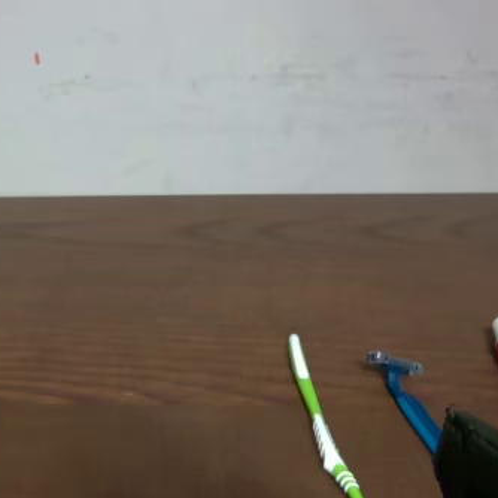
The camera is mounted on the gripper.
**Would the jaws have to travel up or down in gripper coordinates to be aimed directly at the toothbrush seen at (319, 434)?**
down

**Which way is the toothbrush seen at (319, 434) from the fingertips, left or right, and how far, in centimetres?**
right: 7.4

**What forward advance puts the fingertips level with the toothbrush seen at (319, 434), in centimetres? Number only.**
14.5

